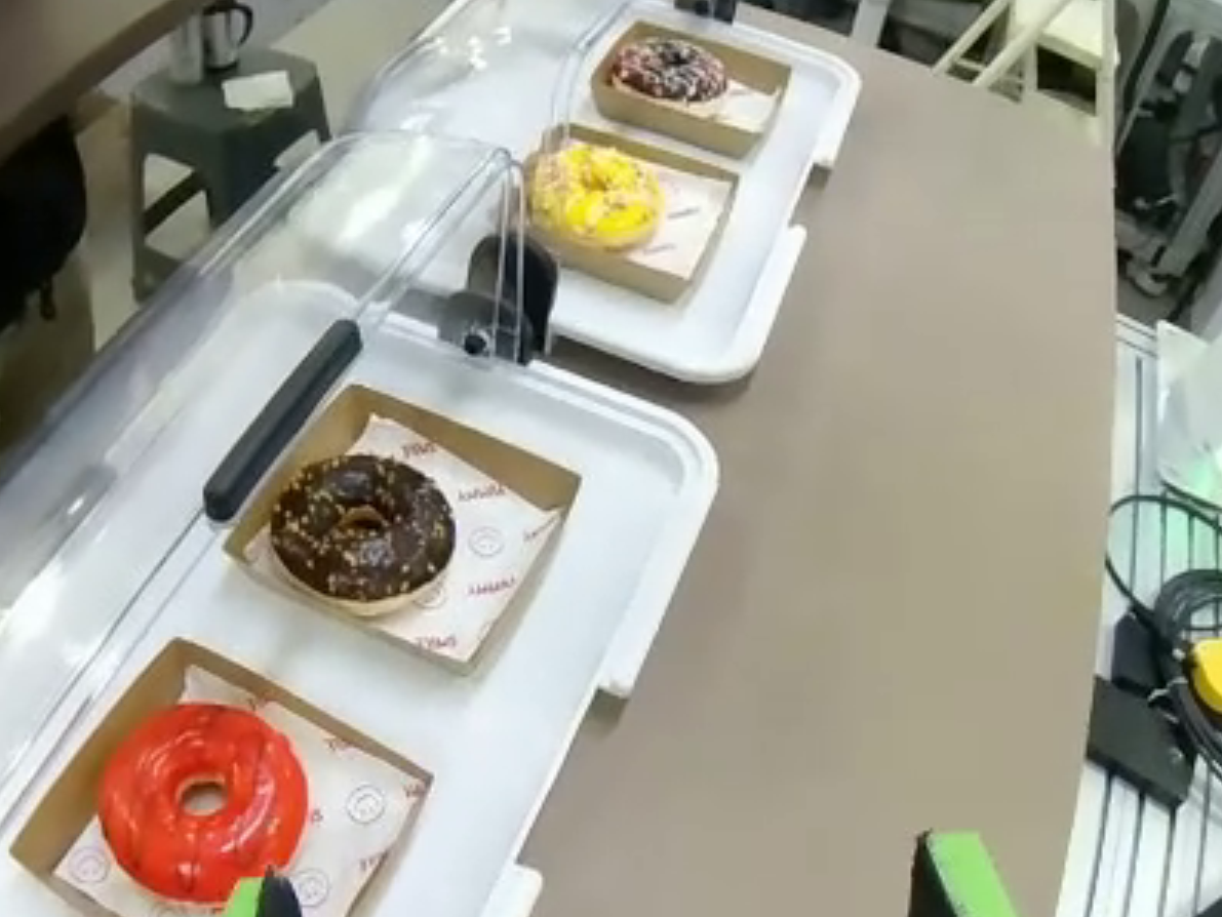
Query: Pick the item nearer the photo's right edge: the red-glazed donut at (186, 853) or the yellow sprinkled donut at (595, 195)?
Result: the yellow sprinkled donut
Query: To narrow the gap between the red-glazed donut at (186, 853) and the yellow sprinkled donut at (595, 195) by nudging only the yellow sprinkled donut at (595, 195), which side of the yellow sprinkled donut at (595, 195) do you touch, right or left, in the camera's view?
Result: right
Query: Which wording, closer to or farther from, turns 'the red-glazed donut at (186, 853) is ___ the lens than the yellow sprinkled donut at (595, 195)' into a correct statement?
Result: closer to
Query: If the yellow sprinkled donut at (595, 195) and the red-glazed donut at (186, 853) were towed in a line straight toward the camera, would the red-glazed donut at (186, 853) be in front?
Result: yes
